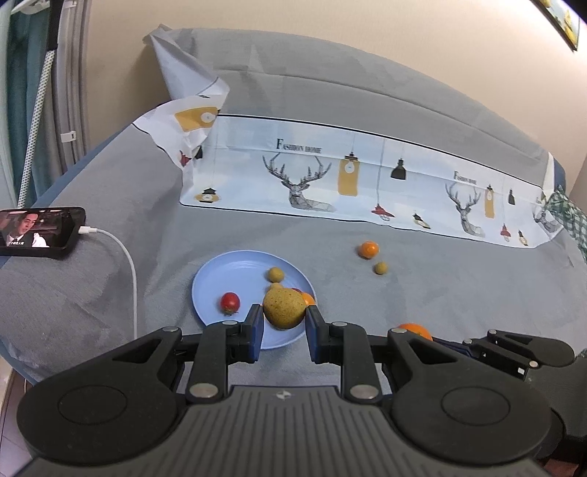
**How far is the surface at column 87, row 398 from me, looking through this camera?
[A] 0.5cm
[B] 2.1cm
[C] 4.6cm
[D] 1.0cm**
[C]

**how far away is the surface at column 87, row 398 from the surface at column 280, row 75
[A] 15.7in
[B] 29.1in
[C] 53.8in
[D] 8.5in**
[B]

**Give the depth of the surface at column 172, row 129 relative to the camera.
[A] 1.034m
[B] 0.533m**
[B]

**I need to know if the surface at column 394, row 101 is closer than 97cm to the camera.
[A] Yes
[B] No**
[A]

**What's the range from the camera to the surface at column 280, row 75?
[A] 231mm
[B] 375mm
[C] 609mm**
[C]

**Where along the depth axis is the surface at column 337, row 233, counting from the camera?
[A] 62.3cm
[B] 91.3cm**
[A]

